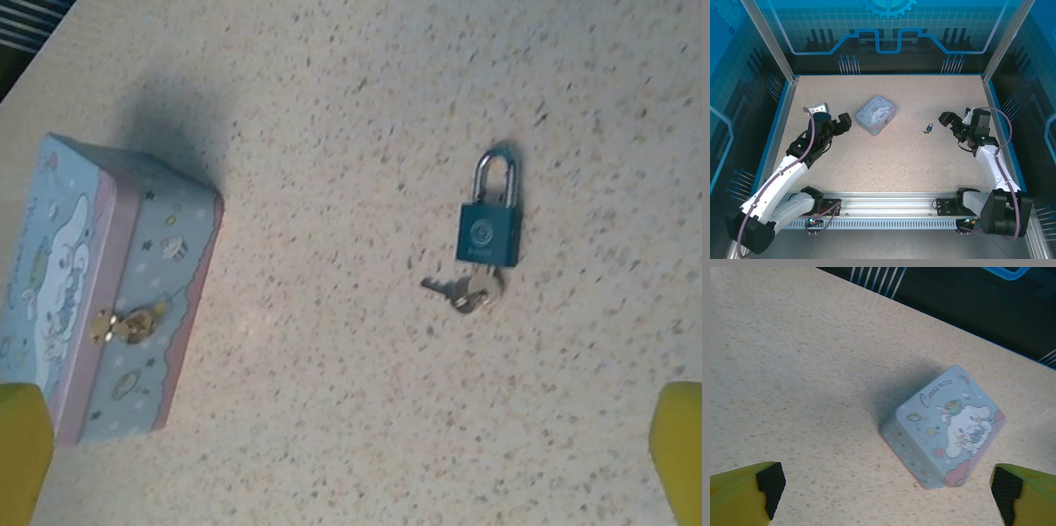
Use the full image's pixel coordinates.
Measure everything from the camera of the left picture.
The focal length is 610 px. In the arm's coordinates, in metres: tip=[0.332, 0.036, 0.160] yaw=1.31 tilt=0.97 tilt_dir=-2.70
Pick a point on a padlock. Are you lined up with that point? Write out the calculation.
Padlock: pixel (488, 218)
Spot straight below the gripper: (661, 361)
Offset right in the image ≈ -0.056 m
Offset up in the image ≈ 0.054 m
Image right, in the arm's axes = (cos(yaw), sin(yaw)) = (cos(1.31), sin(1.31)) = (0.258, 0.966)
Image up, in the arm's axes = (-sin(yaw), cos(yaw)) = (-0.966, 0.258)
Move = offset right · image right + offset up · image up = -0.056 · (0.258, 0.966) + 0.054 · (-0.966, 0.258) = (-0.067, -0.040) m
New position = tip + move = (0.332, 0.036) + (-0.067, -0.040) = (0.265, -0.004) m
Length of the move = √((-0.067)² + (-0.040)²) = 0.078 m
Lined up (within 0.02 m)? 0.078 ≥ 0.02, so no
